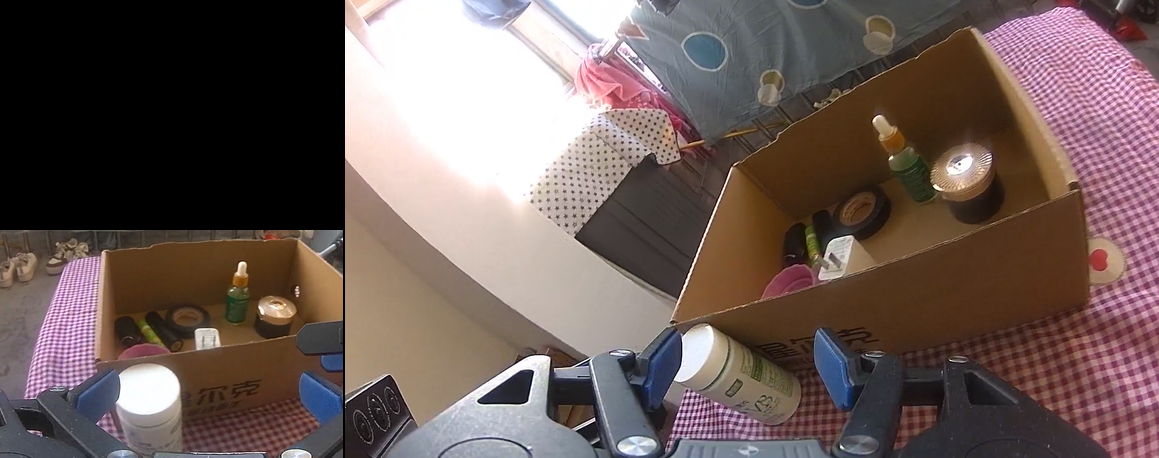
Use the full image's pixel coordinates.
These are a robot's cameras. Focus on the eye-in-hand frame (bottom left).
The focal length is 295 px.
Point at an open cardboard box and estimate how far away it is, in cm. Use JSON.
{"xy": [220, 374], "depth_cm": 25.3}
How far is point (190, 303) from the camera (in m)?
0.43
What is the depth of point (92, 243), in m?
1.55
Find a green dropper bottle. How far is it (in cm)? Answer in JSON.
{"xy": [237, 299], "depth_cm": 40.0}
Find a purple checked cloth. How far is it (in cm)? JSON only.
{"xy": [68, 319], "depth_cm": 40.4}
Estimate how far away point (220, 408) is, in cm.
28.8
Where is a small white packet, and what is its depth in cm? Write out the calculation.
Position in the image: (208, 338)
Edge pixels: (194, 339), (219, 336)
Size in pixels = sqrt((219 - 194)**2 + (339 - 336)**2) = 25 px
Real size ~ 2.9 cm
Distance = focal length * real size / size in pixels = 295 * 2.9 / 25 = 34.2 cm
